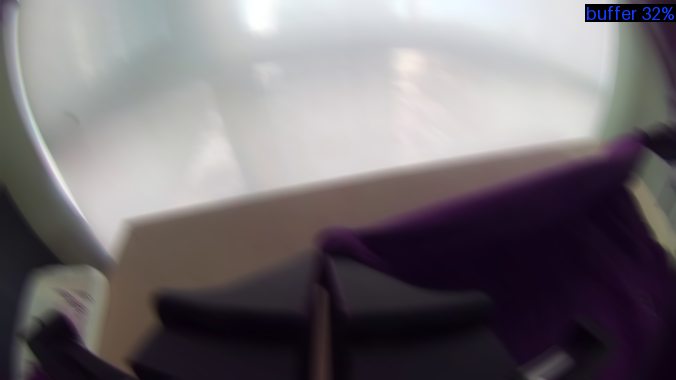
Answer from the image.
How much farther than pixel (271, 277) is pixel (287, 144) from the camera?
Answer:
The front-to-back separation from pixel (271, 277) back to pixel (287, 144) is 339 millimeters.
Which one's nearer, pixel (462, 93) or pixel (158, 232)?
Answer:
Comparing how far pixel (462, 93) and pixel (158, 232) are from the camera, the nearer is pixel (158, 232).
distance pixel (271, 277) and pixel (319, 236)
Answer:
The 3D distance between pixel (271, 277) and pixel (319, 236) comes to 181 millimeters.
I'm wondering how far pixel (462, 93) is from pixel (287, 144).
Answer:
The distance of pixel (287, 144) from pixel (462, 93) is about 344 millimeters.
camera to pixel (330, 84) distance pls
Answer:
Looking through the camera, pixel (330, 84) is about 352 millimeters away.
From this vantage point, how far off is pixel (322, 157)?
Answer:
The camera sees pixel (322, 157) at a depth of 430 millimeters.
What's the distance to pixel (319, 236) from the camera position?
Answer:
From where the picture was taken, pixel (319, 236) is about 247 millimeters away.
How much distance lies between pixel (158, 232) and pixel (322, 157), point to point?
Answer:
The distance separating pixel (158, 232) and pixel (322, 157) is roughly 297 millimeters.
